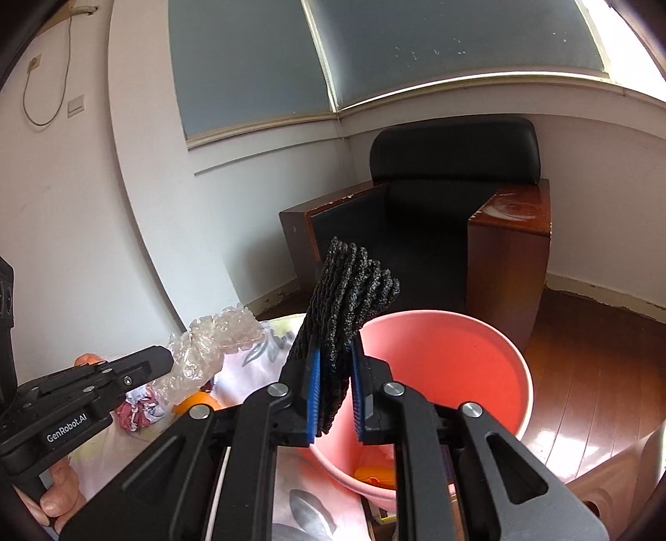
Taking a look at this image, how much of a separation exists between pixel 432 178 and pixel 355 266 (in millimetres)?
1040

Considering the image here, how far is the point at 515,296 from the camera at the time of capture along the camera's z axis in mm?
434

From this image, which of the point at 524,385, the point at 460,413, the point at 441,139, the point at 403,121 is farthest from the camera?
the point at 403,121

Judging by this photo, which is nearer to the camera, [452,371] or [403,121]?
[452,371]

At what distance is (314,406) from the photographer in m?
0.075

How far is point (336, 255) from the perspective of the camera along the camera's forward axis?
5.03 inches

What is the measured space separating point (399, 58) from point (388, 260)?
107.3 centimetres

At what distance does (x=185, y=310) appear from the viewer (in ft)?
3.022

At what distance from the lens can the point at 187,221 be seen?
854mm

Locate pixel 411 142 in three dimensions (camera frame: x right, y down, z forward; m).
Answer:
(0.346, -0.592, 1.010)

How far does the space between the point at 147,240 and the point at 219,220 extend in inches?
17.16

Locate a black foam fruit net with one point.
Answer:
[345,308]

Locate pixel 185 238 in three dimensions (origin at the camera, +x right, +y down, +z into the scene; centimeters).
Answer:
(-57.1, -13.5, 86.4)

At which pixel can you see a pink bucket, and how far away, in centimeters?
(450, 354), 28.8 centimeters

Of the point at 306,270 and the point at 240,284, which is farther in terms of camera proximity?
the point at 240,284

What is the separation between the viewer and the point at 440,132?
0.900m

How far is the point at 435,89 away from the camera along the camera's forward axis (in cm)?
88.4

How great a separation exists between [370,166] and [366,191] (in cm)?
25.7

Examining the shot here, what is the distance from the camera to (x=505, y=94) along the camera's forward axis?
67.5 centimetres
